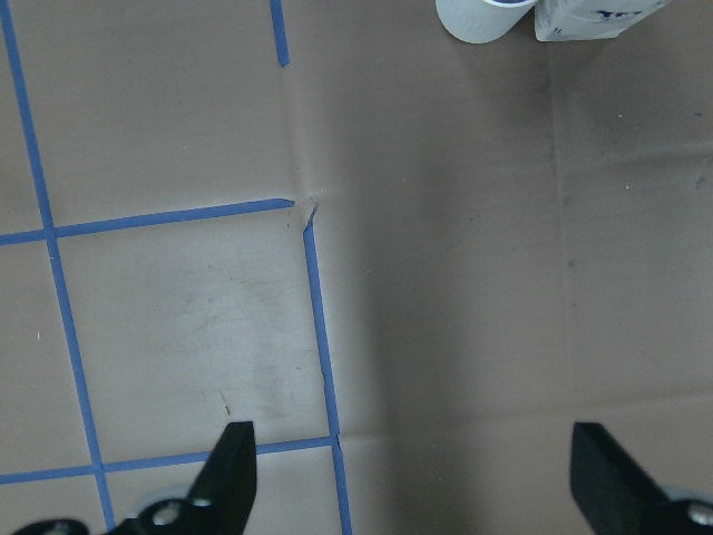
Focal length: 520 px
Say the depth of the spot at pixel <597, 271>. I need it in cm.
I'd estimate 49 cm.
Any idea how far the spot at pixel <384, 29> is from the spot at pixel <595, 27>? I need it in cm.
Best guess: 18 cm.
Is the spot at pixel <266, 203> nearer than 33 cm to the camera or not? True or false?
False
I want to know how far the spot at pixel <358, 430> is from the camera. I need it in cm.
The spot at pixel <358, 430> sits about 51 cm away.
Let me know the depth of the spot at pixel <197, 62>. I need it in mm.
458 mm.
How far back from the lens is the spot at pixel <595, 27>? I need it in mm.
Approximately 428 mm.
